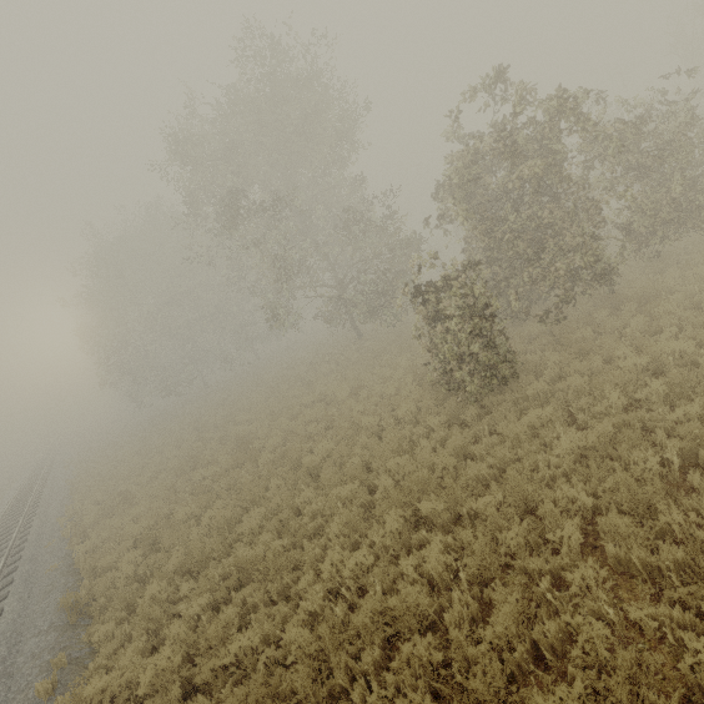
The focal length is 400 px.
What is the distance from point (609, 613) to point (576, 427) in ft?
13.6

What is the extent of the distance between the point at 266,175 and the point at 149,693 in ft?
76.2

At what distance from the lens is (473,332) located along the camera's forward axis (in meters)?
9.48

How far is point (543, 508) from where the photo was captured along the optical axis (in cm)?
573

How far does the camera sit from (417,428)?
1058 cm

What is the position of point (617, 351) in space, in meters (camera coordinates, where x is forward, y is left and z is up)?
(9.30, -6.30, 0.03)

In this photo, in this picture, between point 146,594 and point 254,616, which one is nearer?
point 254,616

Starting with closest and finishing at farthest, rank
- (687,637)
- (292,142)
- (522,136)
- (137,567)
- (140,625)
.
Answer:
(687,637) → (140,625) → (522,136) → (137,567) → (292,142)

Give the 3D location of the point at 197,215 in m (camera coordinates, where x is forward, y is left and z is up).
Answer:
(20.99, 8.09, 7.24)

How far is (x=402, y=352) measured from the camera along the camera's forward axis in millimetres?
18362

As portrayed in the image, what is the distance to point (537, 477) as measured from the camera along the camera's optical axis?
6.67m

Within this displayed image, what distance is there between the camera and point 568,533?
17.4ft

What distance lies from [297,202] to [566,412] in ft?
47.1

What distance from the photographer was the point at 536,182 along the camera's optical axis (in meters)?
10.2

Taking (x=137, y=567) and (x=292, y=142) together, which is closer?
(x=137, y=567)

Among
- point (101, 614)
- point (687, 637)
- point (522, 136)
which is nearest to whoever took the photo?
point (687, 637)

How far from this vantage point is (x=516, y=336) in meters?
13.5

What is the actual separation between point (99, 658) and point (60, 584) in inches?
208

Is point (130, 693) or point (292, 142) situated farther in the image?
point (292, 142)

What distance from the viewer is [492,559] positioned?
5738 mm

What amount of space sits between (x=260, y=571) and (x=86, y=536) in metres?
11.2

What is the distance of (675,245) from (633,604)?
15.3m

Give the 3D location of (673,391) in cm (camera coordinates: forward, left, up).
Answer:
(728, -598, -72)
